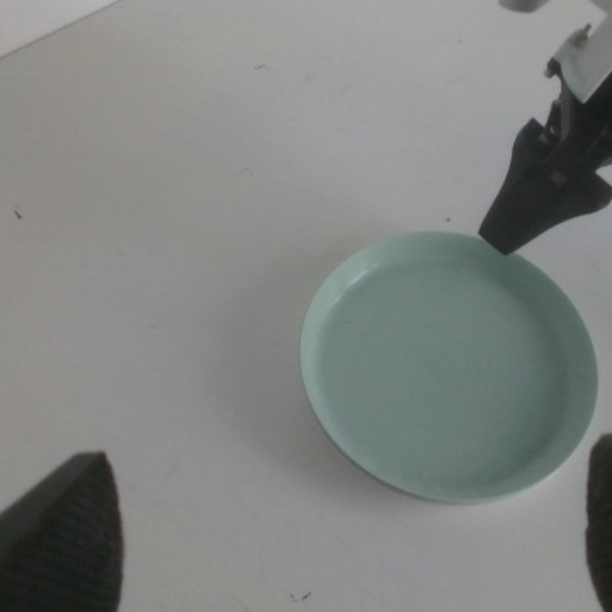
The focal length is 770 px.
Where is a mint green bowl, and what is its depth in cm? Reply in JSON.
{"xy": [447, 356], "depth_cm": 51.1}
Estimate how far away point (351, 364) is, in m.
0.502
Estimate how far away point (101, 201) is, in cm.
57.3
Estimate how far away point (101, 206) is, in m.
0.570
